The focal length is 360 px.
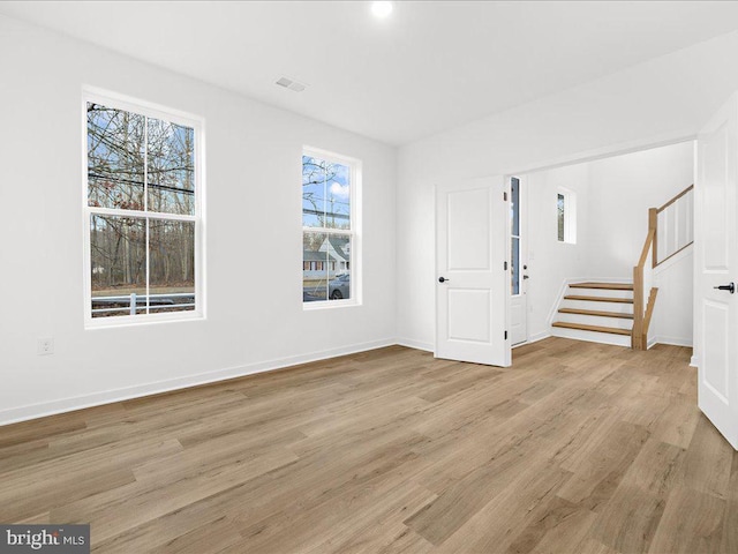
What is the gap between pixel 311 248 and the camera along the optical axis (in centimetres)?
430

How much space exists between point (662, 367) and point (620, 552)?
3.35m

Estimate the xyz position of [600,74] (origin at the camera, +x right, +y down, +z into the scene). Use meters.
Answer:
(2.05, -1.79, 3.18)

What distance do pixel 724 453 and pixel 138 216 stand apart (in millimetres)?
4385

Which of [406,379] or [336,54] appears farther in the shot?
[406,379]

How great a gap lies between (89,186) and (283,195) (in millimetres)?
1659

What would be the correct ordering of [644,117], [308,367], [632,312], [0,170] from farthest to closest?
[632,312] → [308,367] → [644,117] → [0,170]

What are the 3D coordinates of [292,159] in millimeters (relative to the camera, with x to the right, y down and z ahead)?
(-845, -1290, 3957)

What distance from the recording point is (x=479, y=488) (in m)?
1.73

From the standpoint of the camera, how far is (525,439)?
7.37ft

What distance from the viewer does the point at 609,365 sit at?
3967mm

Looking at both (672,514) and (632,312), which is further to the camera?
(632,312)

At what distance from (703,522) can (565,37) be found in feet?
9.95

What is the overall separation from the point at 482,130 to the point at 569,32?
1.52m

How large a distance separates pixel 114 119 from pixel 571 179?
274 inches

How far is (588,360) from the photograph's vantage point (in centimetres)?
416

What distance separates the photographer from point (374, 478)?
1816mm

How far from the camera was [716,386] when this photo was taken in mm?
2365

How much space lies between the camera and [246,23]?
2516 millimetres

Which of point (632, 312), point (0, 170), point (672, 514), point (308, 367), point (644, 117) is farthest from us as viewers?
point (632, 312)

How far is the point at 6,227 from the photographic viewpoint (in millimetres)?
2461

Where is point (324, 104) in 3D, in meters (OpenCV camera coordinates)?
(-0.46, -1.80, 3.75)

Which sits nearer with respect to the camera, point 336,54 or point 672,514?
point 672,514
